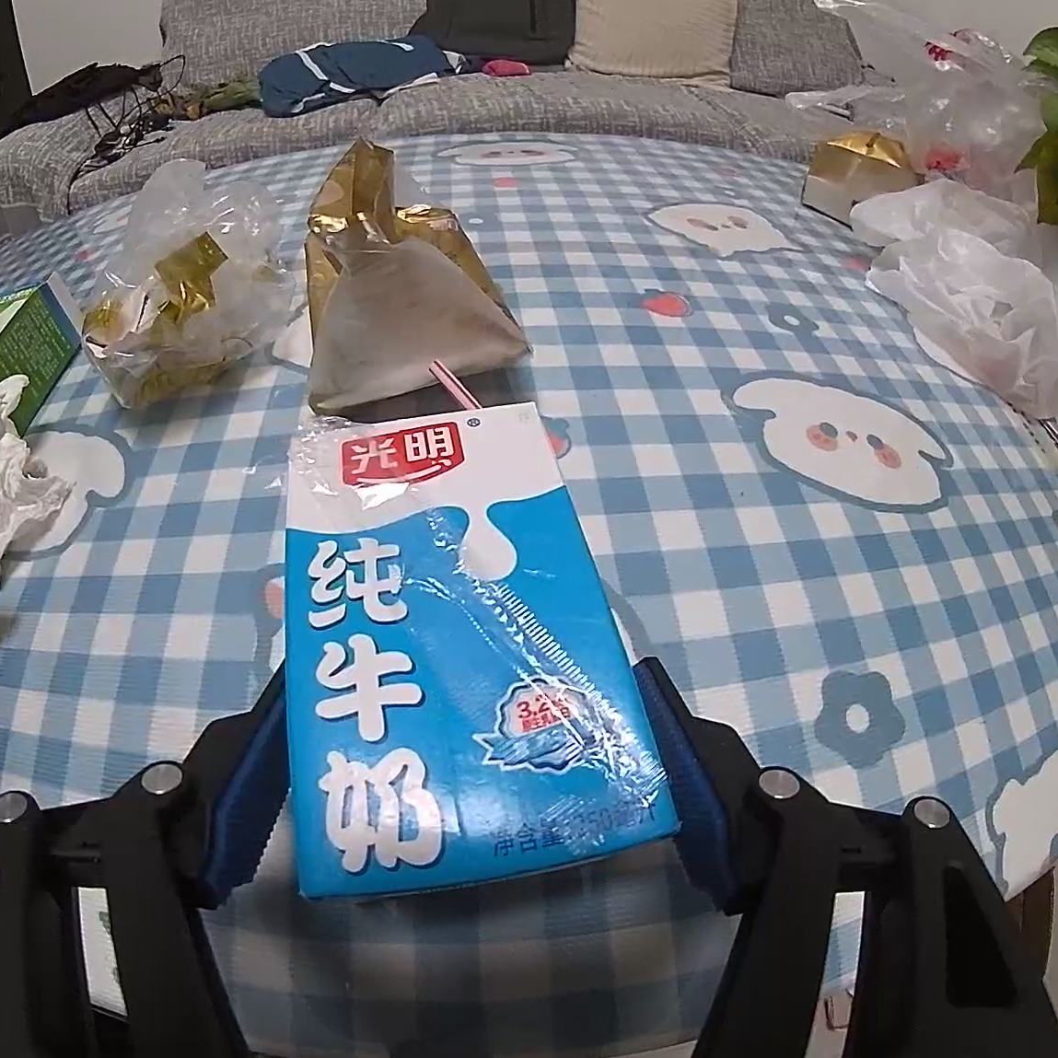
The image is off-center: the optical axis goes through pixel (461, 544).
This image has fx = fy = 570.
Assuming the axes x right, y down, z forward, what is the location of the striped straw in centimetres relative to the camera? (-0.7, -4.5, 18.0)
